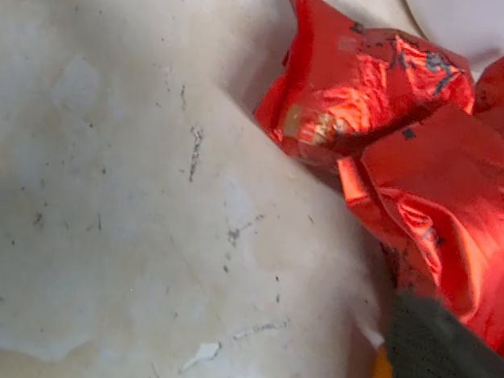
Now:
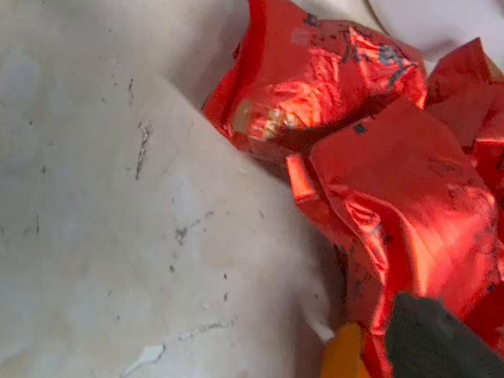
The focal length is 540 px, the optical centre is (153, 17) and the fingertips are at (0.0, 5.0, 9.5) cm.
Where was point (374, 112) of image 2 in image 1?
[422, 118]
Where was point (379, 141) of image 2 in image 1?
[428, 146]
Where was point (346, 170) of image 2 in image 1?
[397, 174]
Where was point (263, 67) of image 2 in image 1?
[311, 73]
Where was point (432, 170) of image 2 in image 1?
[484, 174]
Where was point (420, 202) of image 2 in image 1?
[472, 205]
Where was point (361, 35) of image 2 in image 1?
[407, 43]
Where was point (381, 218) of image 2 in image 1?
[433, 221]
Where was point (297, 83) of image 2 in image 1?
[346, 89]
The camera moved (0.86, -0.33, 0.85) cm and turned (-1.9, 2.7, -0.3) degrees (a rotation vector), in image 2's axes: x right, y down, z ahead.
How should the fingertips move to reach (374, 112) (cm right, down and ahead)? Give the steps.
Same point in image 1: (422, 118)
Lens distortion: small
With the camera's turn undone = (422, 118) rotated by (1.9, -2.7, 0.3) degrees = (389, 99)
Shift in x = 389 - 374 = 15 px
Pixels from centre = 389 - 153 = 236 px
Depth = (focal length * move right - pixels from centre * move ahead) / shift = (540 * 0.86 - 236 * 0.85) / 15 = (464.4 - 200.6) / 15 = 263.8 / 15 = 17.6 cm
Right of the camera ≈ 7.2 cm
Down from the camera ≈ 2.9 cm
From the fingertips = (right, down, depth) - fingertips = (7.2, 2.9, 17.6) - (0.0, 5.0, 9.5) = (7.2, -2.1, 8.1) cm
Between the fingers? no
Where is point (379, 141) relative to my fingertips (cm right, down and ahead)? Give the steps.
Same point in image 1: (428, 146)
Lens distortion: small
With the camera's turn undone = (428, 146) rotated by (1.9, -2.7, 0.3) degrees = (394, 126)
Shift in x = 394 - 379 = 15 px
Pixels from centre = 394 - 153 = 241 px
Depth = (focal length * move right - pixels from centre * move ahead) / shift = (540 * 0.86 - 241 * 0.85) / 15 = (464.4 - 204.85) / 15 = 259.55 / 15 = 17.3 cm
Right of the camera ≈ 7.3 cm
Down from the camera ≈ 3.7 cm
From the fingertips = (right, down, depth) - fingertips = (7.3, 3.7, 17.3) - (0.0, 5.0, 9.5) = (7.3, -1.3, 7.8) cm
Between the fingers? no
